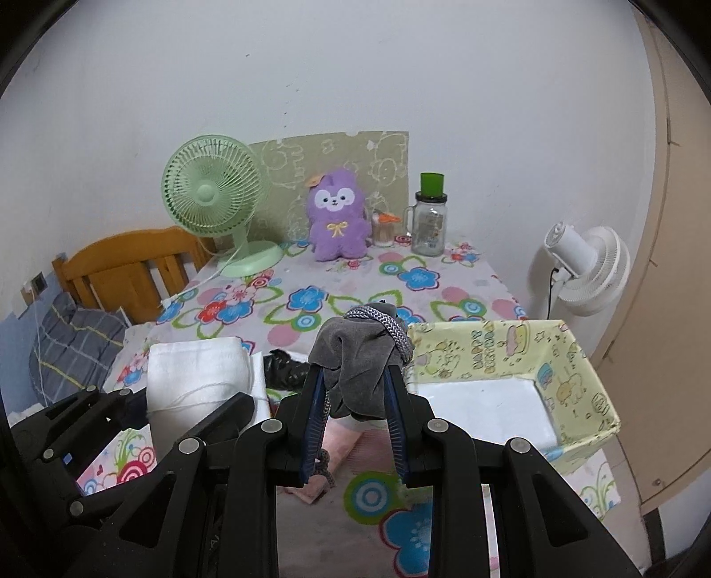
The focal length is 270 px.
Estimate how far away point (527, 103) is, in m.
0.483
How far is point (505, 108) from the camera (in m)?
0.505
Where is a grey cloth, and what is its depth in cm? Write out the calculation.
Location: (354, 350)
Edges: (351, 414), (358, 318)
Span in pixels = √((358 − 351)² + (414 − 318)²) = 96 px
Real span ≈ 4.2 cm
Distance from the camera = focal length × real span ÷ span in pixels = 270 × 4.2 ÷ 96 = 11.8 cm
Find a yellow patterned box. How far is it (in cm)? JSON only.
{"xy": [541, 352], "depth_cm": 27.0}
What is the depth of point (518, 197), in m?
0.650
